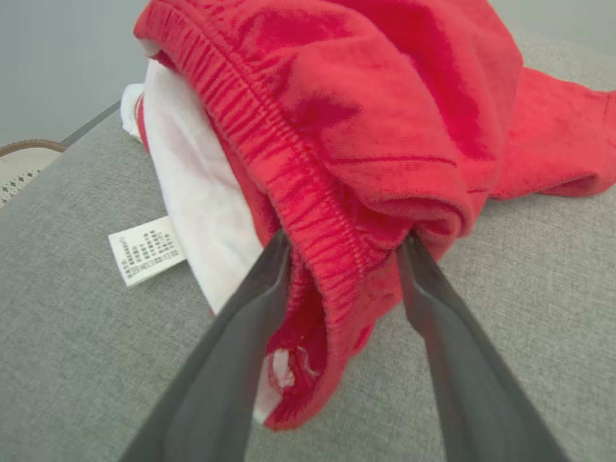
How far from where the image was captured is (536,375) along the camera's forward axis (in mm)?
112

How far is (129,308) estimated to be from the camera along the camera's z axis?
0.448 ft

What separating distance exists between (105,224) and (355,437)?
0.477 feet

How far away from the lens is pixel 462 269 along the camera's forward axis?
0.133m

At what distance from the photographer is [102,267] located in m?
0.146

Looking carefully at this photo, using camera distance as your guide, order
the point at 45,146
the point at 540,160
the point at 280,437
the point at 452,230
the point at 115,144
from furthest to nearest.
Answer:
the point at 45,146 → the point at 115,144 → the point at 540,160 → the point at 280,437 → the point at 452,230

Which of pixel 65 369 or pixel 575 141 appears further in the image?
pixel 575 141

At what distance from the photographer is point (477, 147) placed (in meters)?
0.102

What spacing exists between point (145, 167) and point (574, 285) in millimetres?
219

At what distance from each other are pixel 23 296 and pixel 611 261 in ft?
0.884

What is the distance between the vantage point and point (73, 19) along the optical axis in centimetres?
47.8

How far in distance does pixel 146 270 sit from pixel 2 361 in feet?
0.251

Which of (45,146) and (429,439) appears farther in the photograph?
(45,146)

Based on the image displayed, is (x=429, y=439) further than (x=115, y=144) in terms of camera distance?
No

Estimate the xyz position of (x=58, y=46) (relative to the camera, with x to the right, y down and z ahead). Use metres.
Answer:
(-0.381, -0.282, 0.480)

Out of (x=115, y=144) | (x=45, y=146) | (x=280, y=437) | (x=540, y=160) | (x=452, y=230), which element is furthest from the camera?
(x=45, y=146)

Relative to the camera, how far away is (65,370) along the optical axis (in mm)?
129

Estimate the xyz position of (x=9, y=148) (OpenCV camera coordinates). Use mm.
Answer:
(-416, -115, 449)

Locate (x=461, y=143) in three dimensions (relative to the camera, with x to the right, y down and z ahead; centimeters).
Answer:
(5.3, -3.1, 10.4)

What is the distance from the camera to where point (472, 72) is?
9.6cm

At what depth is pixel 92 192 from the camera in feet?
0.557

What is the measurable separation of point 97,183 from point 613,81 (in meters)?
0.364

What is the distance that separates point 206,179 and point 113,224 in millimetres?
61
